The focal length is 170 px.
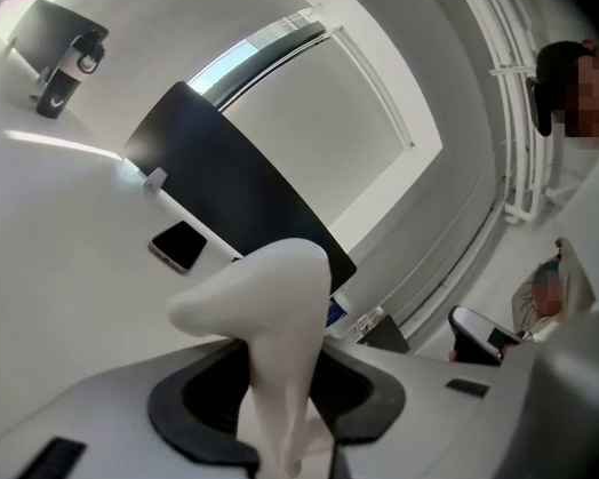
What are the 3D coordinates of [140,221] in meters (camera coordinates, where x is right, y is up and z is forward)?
(-0.266, 0.038, 0.220)

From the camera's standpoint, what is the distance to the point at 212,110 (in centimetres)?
32.5

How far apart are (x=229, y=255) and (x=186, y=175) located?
0.23 metres

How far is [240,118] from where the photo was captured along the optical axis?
0.57m

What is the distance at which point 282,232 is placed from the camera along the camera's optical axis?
1.603ft

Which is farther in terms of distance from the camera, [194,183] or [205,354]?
[194,183]

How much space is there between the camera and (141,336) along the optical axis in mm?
105

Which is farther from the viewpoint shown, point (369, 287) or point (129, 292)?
point (369, 287)

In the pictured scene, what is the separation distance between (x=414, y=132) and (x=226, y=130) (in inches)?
37.83

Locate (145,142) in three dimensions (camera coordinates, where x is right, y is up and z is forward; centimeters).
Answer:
(-35.3, 24.7, 29.1)

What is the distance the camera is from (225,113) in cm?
54.8

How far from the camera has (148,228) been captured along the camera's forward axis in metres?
0.23

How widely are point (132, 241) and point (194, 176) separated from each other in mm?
244

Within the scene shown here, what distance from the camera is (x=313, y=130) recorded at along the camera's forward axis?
2.254 ft

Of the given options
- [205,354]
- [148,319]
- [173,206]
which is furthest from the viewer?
[173,206]

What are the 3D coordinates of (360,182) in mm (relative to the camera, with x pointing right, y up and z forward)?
(313, 292, 860)

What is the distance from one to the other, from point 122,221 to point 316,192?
0.72 meters

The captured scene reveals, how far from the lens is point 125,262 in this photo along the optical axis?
0.476 feet

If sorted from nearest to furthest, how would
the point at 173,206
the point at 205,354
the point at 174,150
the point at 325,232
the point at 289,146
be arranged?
the point at 205,354 < the point at 174,150 < the point at 173,206 < the point at 325,232 < the point at 289,146

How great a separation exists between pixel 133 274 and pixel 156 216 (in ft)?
0.58

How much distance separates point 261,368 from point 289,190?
0.42m

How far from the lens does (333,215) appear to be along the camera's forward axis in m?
0.87
